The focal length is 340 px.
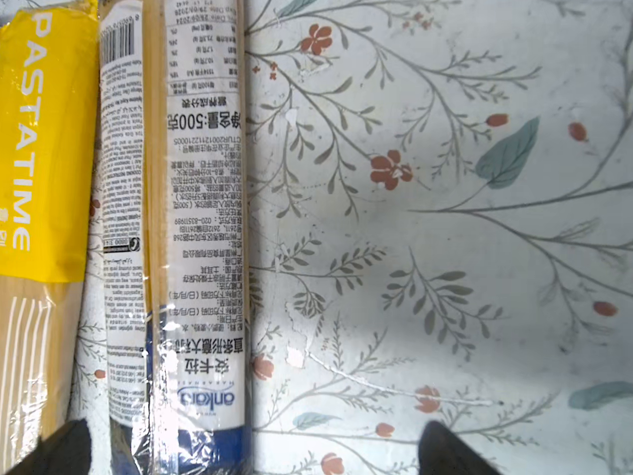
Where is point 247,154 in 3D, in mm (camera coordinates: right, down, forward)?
(-40, -44, 186)

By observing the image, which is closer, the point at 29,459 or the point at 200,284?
the point at 29,459

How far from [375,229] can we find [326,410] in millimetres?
90

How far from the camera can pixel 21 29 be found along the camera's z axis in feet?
0.563

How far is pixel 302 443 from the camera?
17.5cm

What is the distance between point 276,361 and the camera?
17.9 cm

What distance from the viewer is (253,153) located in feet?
0.610

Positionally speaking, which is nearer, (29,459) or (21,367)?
(29,459)

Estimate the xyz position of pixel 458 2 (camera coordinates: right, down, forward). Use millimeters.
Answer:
(64, -104, 177)

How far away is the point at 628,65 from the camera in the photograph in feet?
0.557

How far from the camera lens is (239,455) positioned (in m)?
0.159

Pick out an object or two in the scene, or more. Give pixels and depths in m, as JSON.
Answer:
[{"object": "unshelved yellow bag", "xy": [31, 138], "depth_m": 0.165}]

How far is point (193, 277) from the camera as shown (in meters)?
0.162

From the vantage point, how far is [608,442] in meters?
0.163

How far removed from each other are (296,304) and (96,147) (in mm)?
156

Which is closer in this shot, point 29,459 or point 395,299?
point 29,459

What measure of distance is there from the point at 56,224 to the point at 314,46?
0.170 metres

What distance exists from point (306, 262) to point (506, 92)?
0.117m
